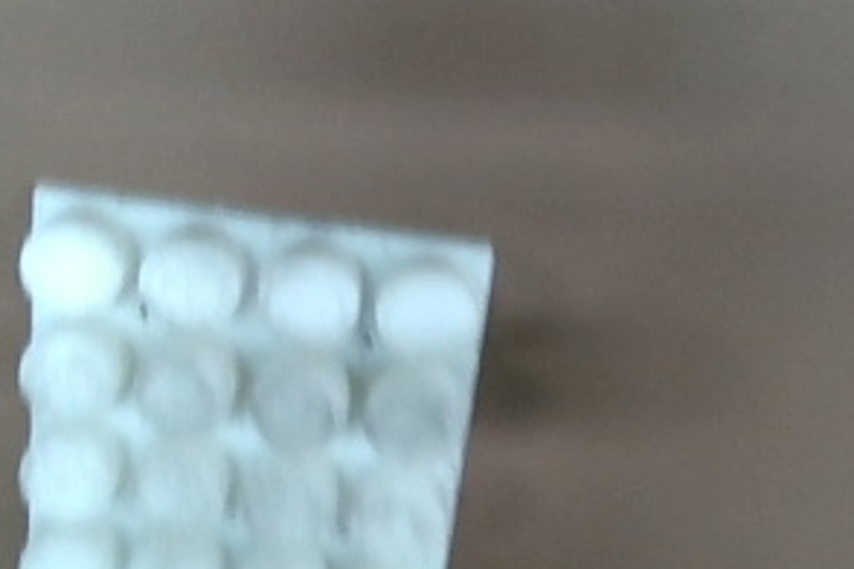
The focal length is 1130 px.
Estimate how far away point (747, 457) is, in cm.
33.6
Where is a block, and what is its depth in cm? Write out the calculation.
Pixel: (248, 384)
Edges: (24, 399), (462, 457)
Size in pixels = √((462 - 24)² + (457 - 399)²) = 442 px
Physical size ≈ 12.5 cm
Distance = focal length × physical size / size in pixels = 1130 × 12.5 / 442 = 32.0 cm
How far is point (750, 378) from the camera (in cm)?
32.8
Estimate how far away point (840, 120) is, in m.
0.303
